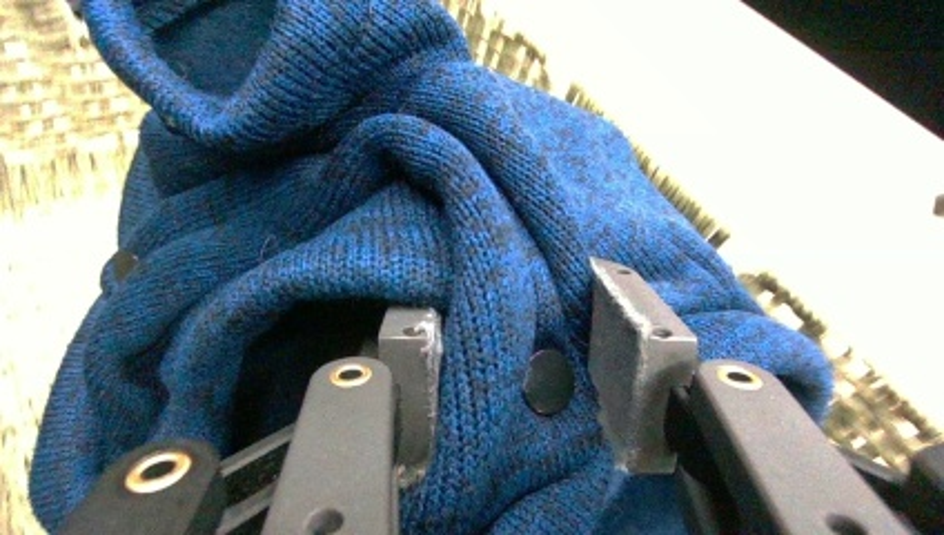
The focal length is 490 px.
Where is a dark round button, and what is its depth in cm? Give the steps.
Position in the image: (546, 380)
Opposite edges: (548, 351), (548, 415)
Apparent span = 415 - 351 = 64 px
True span ≈ 1.2 cm
Distance = focal length · true span / apparent span = 490 · 1.2 / 64 = 9.2 cm
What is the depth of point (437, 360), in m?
0.08
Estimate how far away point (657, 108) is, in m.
0.42
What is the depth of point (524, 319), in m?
0.08
